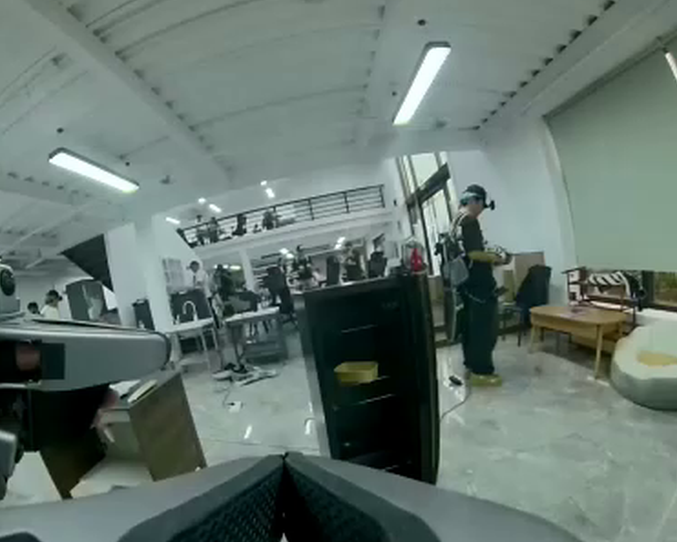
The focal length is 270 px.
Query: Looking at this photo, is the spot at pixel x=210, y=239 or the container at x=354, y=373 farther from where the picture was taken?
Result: The spot at pixel x=210, y=239.
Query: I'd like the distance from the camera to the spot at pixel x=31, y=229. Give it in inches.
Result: 109.7 in.
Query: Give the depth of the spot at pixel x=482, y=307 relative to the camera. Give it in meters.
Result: 2.206 m.
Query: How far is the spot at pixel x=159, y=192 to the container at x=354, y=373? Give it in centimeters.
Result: 429.1 cm.
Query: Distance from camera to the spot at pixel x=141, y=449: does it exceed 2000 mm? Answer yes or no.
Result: No.
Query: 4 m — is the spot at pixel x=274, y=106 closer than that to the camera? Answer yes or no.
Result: Yes.
